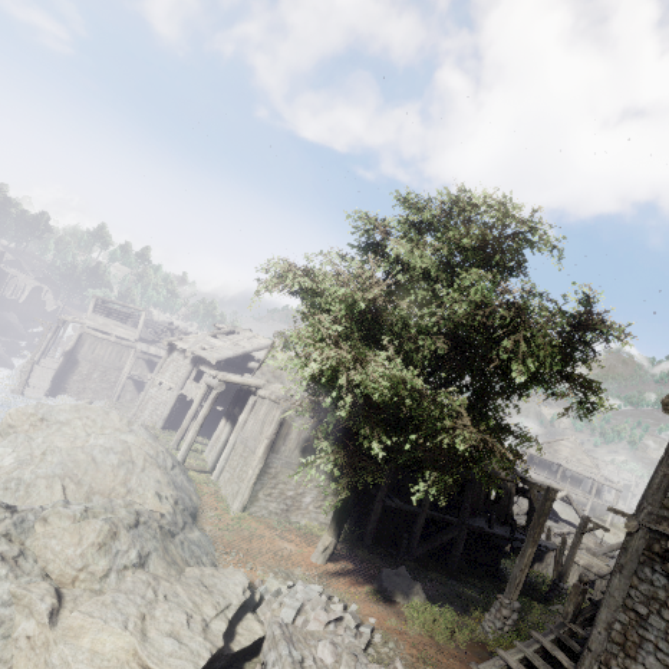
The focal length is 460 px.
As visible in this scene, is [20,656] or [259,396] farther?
[259,396]

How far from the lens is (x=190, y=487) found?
2001 centimetres

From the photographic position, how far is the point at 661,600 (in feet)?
27.8

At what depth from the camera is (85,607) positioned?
26.0 feet

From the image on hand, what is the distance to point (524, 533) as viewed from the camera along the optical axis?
23466 millimetres

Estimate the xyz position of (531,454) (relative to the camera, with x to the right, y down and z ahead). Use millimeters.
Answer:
(26039, 15882, 57717)

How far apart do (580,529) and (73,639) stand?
22724 mm

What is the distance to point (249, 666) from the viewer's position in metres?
9.15

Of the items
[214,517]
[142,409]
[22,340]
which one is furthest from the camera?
[22,340]

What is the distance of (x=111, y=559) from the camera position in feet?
32.5

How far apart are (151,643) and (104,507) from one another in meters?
4.71

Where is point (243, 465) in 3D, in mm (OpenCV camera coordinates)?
(-4085, 6097, 21273)

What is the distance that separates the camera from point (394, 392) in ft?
33.1

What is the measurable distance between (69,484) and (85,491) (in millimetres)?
497

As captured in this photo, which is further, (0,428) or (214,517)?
(0,428)

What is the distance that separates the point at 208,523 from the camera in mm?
17341

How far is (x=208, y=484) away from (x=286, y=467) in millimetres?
4581

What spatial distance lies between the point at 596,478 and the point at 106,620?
5927 centimetres

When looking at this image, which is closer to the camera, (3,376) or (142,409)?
(142,409)

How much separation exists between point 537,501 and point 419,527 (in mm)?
7714

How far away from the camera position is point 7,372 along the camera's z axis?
45.5m

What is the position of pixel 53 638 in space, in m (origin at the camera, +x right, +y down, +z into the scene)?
(-4.41, 4.84, 7.51)

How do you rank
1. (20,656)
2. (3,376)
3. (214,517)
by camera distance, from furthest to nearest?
(3,376) > (214,517) > (20,656)
